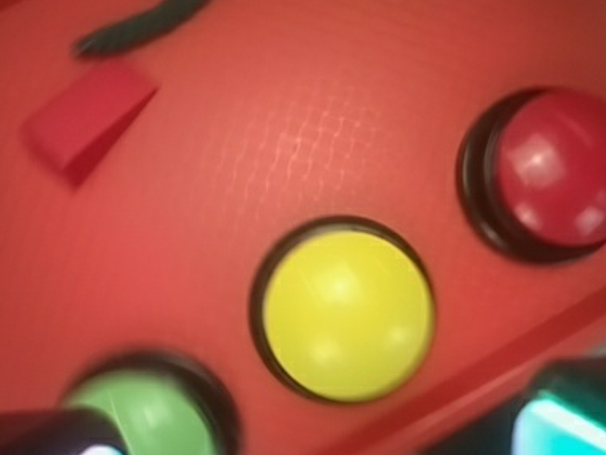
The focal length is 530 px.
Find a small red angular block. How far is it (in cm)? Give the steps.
Position in the image: (86, 123)
Opposite edges: (44, 164), (125, 65)
Size in the image = sqrt((125 - 44)^2 + (164 - 65)^2) = 128 px
True size ≈ 6.2 cm
Depth = focal length * true size / size in the image = 530 * 6.2 / 128 = 25.7 cm
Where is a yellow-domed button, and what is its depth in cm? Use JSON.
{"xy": [345, 313], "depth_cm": 22.1}
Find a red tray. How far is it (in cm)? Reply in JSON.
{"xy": [247, 165], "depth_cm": 26.0}
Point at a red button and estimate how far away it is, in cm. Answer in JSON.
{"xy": [562, 168], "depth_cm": 23.4}
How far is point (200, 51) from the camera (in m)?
0.261
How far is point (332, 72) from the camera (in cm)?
26.5
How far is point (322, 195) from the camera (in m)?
0.261
